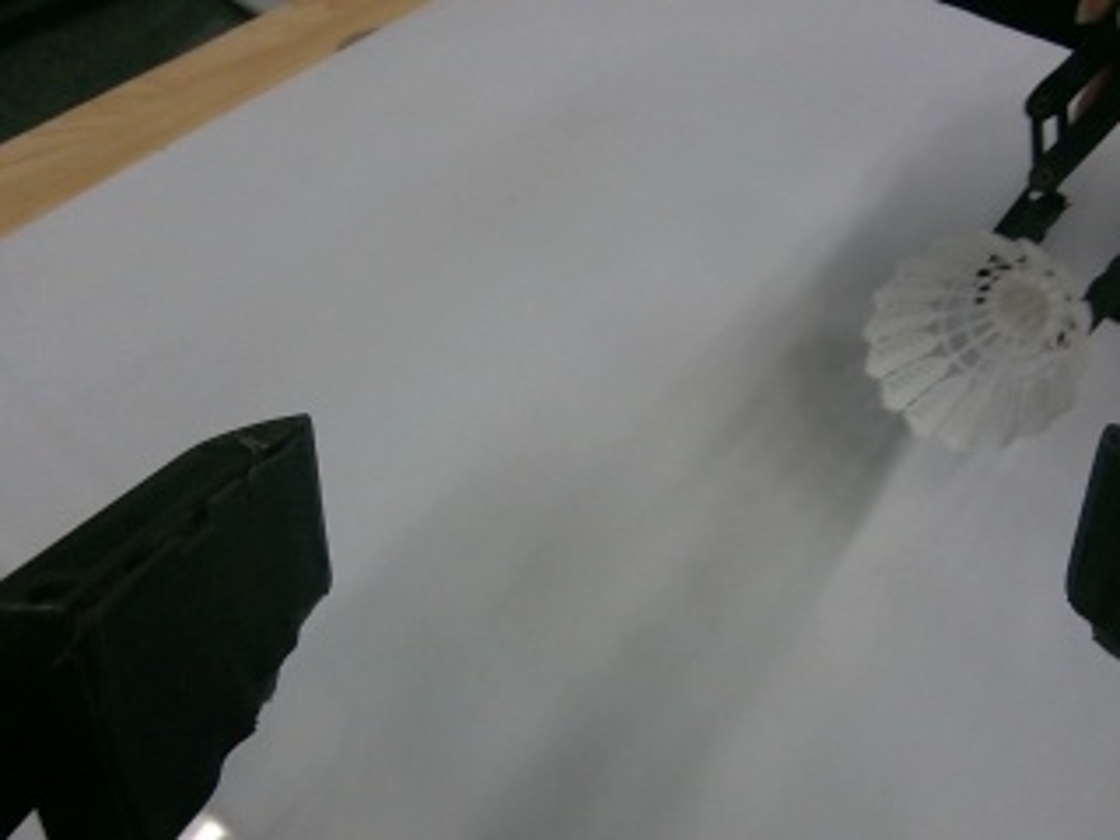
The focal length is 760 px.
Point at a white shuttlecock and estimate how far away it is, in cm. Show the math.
Position in the image: (978, 327)
Edges: (933, 250), (1024, 431)
Apparent span = sqrt((1024 - 933)^2 + (431 - 250)^2) = 203 px
True span: about 6.6 cm
Distance from the camera = focal length * true span / apparent span = 760 * 6.6 / 203 = 24.7 cm
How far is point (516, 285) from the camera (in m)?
0.341
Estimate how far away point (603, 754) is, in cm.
23.7
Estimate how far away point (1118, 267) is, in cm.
24.4
